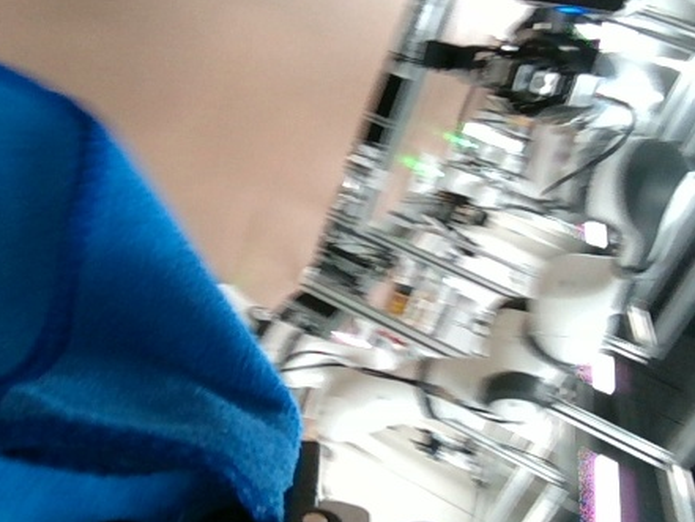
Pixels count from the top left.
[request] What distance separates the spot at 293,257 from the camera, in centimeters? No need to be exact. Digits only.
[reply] 169
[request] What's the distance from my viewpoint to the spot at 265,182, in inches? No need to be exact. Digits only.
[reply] 48
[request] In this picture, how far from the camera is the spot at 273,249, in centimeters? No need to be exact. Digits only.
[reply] 147
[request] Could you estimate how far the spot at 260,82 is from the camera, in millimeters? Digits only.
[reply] 1011
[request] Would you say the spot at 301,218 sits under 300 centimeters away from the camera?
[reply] yes
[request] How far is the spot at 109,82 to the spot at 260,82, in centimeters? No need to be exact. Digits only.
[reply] 38
